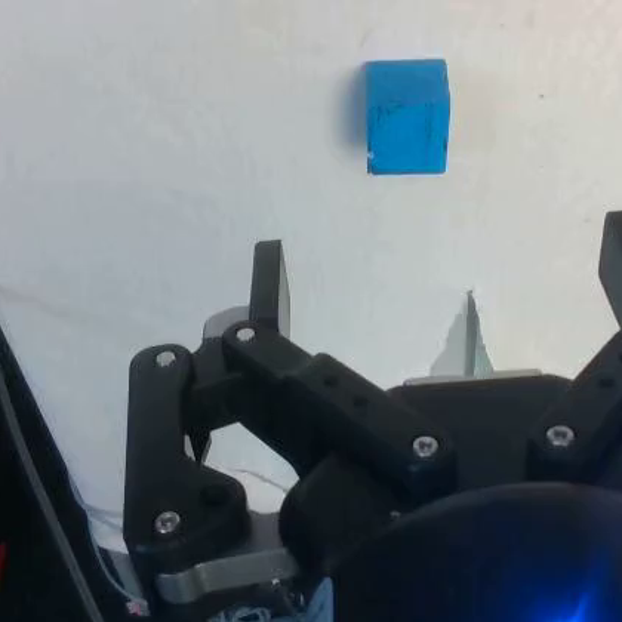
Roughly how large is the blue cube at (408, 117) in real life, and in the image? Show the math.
Physical size ≈ 6.6 cm
Opposite edges: (408, 61), (408, 172)
Size in pixels = 172 - 61 = 111 px
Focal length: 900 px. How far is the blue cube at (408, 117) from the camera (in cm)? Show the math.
Distance = focal length · physical size / size in pixels = 900 · 6.6 / 111 = 53.5 cm
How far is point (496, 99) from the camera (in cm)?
57.1
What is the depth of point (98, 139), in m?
0.602
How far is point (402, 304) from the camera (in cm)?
70.5
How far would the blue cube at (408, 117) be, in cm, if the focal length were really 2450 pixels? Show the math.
Distance = focal length · physical size / size in pixels = 2450 · 6.6 / 111 = 145.7 cm
